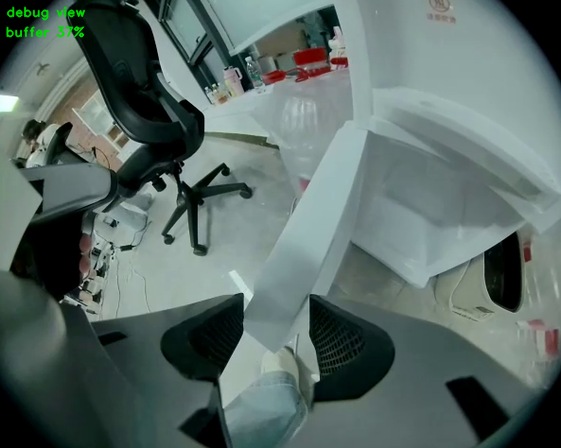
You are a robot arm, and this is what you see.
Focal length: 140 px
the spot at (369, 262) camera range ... 40.8 cm
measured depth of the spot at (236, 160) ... 107.5 cm
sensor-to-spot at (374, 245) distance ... 39.8 cm
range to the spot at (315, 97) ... 20.9 cm
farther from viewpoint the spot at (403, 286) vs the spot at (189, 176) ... the spot at (189, 176)
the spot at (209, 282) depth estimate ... 57.4 cm
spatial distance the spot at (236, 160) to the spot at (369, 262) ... 112.7 cm
